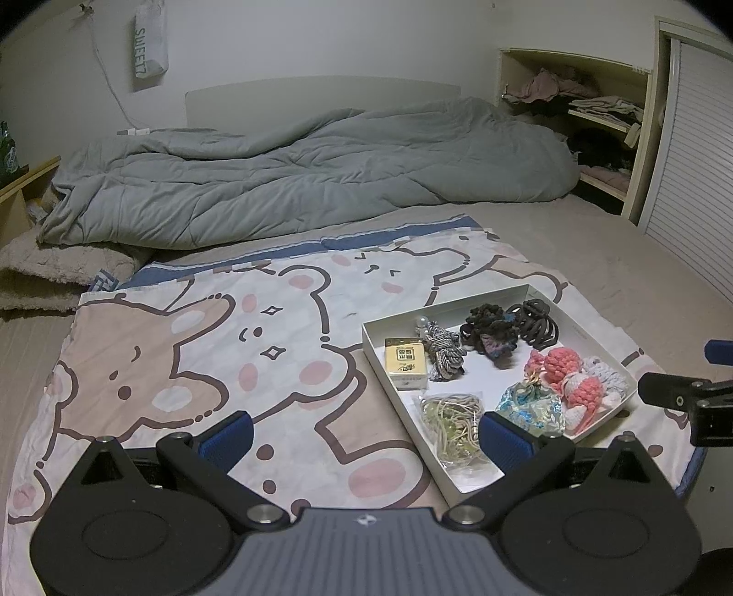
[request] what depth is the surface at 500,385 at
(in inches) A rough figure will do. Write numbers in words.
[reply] Seventeen inches
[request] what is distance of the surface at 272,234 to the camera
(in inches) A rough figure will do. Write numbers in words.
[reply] Thirty-two inches
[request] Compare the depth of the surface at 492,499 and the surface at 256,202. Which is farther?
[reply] The surface at 256,202
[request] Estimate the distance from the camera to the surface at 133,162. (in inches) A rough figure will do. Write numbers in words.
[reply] Twenty-nine inches
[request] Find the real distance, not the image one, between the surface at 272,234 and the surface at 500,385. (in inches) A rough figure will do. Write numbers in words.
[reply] Twenty-five inches
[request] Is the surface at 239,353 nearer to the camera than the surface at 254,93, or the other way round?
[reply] The surface at 239,353
